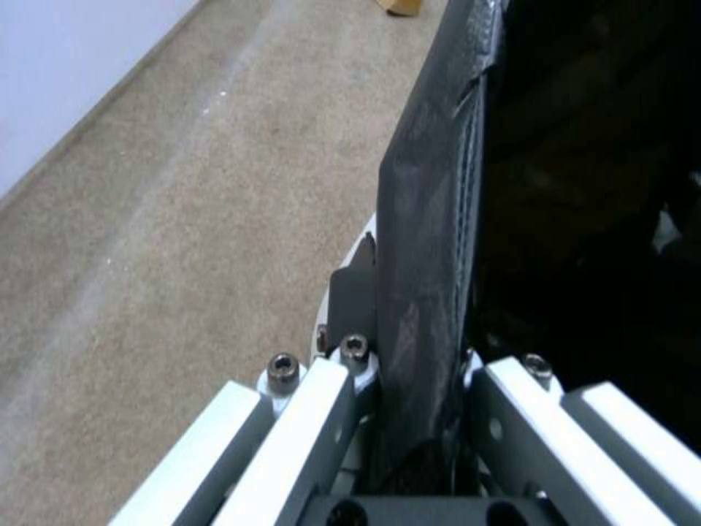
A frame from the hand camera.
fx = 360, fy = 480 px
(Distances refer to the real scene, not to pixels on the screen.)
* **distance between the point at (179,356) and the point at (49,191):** 30.2 centimetres
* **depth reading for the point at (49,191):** 49.2 centimetres
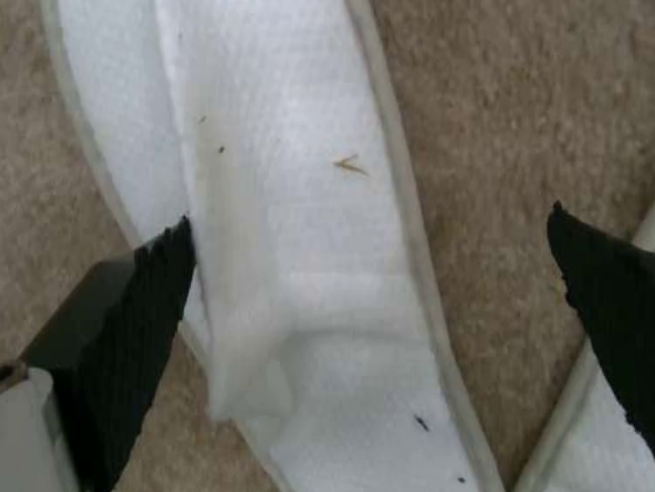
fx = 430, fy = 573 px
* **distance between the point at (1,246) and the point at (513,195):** 21.8 centimetres
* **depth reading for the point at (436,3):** 14.1 centimetres
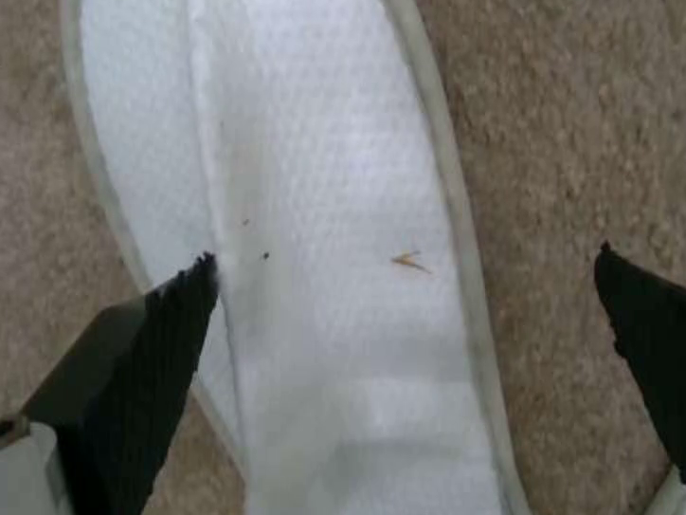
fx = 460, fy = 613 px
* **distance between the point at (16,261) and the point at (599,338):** 21.5 centimetres
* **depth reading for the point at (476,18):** 13.1 centimetres
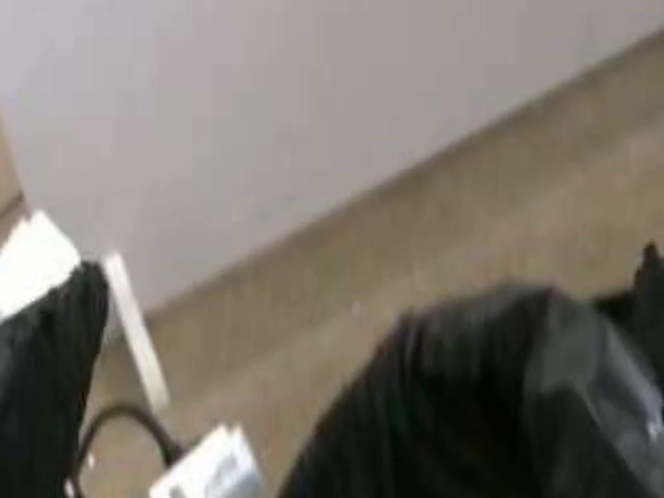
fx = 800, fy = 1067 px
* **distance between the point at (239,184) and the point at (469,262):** 31.6 centimetres
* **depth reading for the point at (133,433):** 95.3 centimetres
